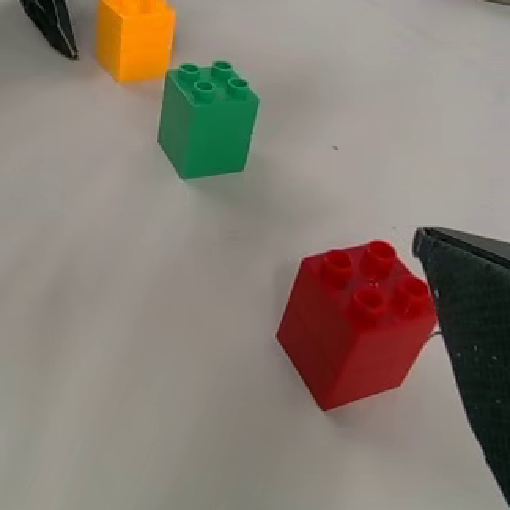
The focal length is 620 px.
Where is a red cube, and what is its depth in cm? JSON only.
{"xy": [361, 315], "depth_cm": 17.0}
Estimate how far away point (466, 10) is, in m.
0.483
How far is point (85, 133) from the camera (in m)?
0.299
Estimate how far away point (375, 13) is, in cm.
45.9
